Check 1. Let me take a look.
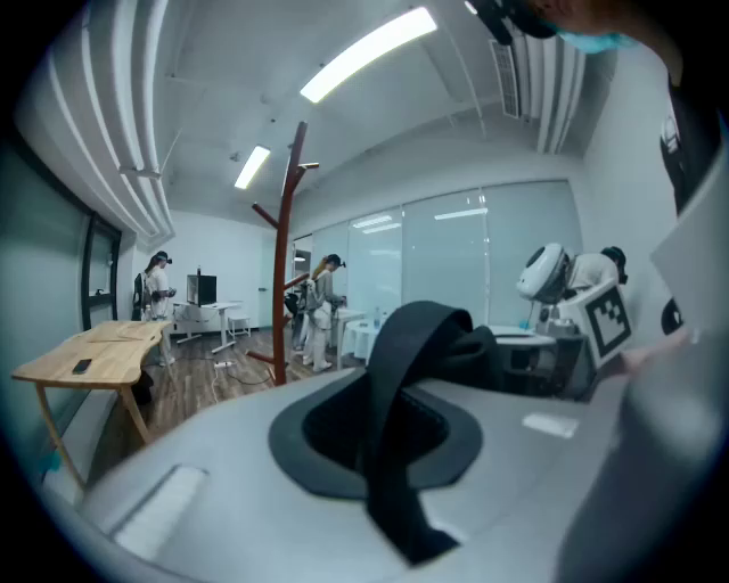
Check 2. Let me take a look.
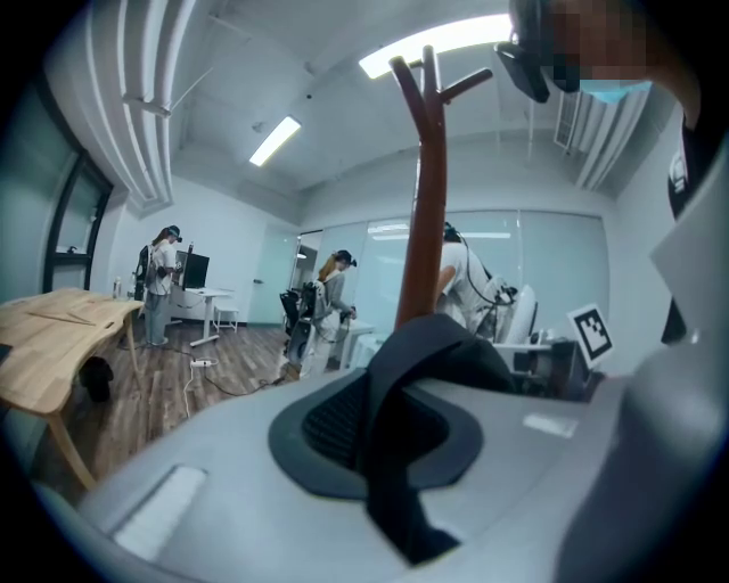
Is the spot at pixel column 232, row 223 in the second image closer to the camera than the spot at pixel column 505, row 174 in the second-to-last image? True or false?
false

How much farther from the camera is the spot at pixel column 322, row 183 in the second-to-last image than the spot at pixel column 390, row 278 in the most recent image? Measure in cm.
112 centimetres

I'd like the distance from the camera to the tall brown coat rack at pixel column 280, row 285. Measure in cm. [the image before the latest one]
46 centimetres

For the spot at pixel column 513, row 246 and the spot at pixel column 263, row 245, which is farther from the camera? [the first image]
the spot at pixel column 263, row 245

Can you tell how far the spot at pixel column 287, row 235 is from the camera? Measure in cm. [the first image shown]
48 centimetres

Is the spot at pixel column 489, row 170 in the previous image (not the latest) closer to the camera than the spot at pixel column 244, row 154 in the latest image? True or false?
true

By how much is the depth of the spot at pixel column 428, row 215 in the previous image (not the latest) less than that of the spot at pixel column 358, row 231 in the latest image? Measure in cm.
75 centimetres

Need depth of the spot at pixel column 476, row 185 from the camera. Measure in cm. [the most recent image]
191 centimetres

